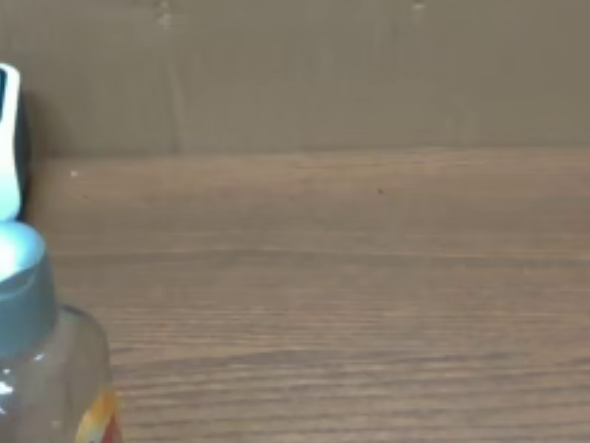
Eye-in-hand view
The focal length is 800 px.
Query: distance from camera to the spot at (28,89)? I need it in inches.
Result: It's 25.5 inches away.
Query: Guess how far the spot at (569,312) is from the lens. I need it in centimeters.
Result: I'd say 43.2 centimeters.
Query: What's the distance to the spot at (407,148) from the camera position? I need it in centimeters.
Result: About 63.6 centimeters.
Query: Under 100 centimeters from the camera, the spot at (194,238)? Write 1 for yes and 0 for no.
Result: 1
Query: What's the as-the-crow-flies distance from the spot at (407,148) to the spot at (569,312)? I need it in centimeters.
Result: I get 23.8 centimeters.
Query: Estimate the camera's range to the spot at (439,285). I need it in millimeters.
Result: I'd say 463 millimeters.
